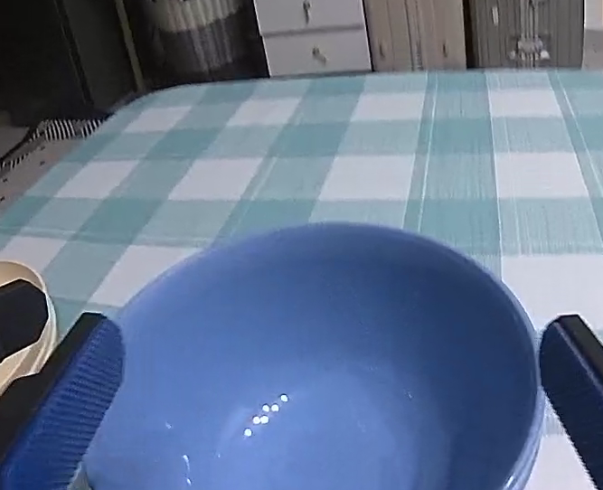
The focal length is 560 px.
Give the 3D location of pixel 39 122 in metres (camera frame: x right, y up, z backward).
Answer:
(-1.109, 0.483, -2.110)

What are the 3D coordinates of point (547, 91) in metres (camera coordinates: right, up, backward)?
(0.277, 0.167, -0.564)

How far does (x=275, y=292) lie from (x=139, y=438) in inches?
3.65

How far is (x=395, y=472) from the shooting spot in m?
0.23

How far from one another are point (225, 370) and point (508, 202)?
27.3 centimetres

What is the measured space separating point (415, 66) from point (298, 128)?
3.750 ft

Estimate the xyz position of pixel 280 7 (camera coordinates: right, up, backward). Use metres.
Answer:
(-0.070, 0.727, -1.602)

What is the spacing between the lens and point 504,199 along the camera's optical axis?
16.61 inches

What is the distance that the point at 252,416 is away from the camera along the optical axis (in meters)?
0.26

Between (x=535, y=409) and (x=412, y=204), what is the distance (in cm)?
29.5

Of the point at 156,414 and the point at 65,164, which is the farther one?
the point at 65,164

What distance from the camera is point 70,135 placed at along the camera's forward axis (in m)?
1.94

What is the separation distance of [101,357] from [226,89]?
0.67 metres

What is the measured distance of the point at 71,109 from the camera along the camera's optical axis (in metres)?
2.03

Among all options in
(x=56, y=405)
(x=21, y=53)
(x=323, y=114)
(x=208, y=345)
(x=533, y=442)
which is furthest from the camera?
(x=21, y=53)

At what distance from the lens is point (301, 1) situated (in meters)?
1.57

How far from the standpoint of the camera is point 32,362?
12.25 inches

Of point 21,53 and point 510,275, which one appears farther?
point 21,53

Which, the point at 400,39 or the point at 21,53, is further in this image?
the point at 21,53

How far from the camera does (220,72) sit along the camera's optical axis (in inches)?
71.87

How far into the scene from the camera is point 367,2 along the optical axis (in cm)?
151.9

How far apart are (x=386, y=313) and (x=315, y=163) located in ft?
0.95

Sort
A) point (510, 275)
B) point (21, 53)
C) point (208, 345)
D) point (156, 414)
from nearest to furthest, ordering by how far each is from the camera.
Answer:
1. point (156, 414)
2. point (208, 345)
3. point (510, 275)
4. point (21, 53)
